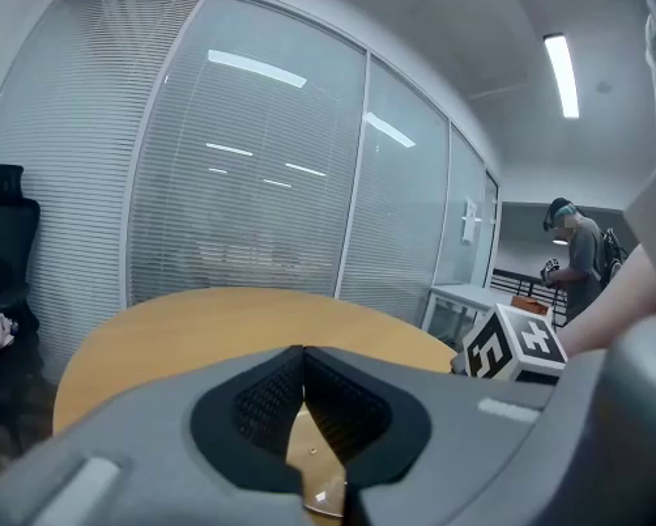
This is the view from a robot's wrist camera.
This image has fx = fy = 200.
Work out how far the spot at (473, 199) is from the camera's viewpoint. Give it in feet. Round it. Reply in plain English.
The camera is 7 feet from the spot at (473, 199).

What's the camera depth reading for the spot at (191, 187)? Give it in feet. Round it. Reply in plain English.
It's 2 feet away.

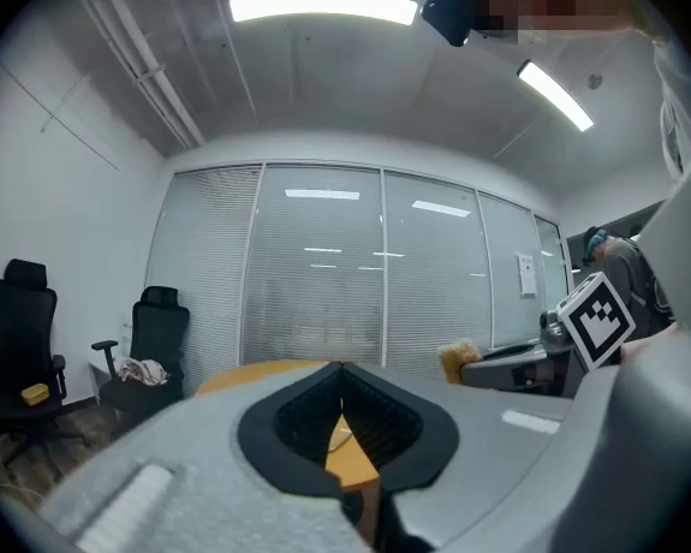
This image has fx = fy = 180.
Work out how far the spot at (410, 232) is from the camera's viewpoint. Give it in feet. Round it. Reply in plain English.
The camera is 5 feet from the spot at (410, 232).

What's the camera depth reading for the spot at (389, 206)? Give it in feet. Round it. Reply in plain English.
It's 5 feet away.

